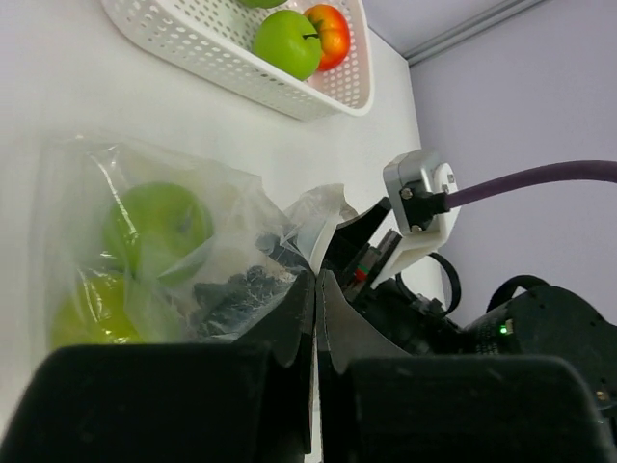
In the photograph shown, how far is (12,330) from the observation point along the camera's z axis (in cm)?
24.3

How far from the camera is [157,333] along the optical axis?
0.883 ft

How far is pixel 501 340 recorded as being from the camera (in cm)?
17.9

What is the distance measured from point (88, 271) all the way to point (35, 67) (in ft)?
0.524

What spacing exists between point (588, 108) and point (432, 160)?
2.179 feet

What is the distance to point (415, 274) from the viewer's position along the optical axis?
2.277ft

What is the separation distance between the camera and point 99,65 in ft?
1.038

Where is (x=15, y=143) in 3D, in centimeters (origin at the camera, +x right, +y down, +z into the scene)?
(-20.9, -6.3, 26.2)

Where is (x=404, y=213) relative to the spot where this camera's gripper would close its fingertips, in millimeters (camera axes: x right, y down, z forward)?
(47, -29, 49)

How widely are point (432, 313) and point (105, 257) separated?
9.33 inches

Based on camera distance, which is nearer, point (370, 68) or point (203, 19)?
point (203, 19)

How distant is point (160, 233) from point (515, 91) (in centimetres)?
74.8

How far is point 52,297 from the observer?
0.256 meters

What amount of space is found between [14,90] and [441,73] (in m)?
0.817

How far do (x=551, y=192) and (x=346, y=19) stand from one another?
0.491m

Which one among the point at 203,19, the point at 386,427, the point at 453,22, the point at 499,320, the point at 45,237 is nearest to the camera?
the point at 386,427

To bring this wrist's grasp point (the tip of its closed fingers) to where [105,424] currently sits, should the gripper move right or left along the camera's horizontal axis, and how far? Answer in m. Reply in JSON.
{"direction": "left", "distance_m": 0.018}

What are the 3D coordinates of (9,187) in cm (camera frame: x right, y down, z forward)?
(-20.8, -3.0, 25.5)

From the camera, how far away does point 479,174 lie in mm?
787

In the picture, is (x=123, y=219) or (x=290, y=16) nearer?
(x=123, y=219)

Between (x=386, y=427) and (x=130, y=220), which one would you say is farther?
(x=130, y=220)

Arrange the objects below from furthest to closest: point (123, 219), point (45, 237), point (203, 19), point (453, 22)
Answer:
1. point (453, 22)
2. point (203, 19)
3. point (123, 219)
4. point (45, 237)

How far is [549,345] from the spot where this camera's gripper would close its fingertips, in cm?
10.9

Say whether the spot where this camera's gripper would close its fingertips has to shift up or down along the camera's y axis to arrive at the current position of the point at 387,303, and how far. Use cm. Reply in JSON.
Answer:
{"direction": "down", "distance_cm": 2.5}

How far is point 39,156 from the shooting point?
0.890 ft

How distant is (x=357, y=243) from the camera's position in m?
0.287

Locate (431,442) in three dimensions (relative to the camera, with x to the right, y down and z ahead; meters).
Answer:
(0.009, 0.017, 0.029)
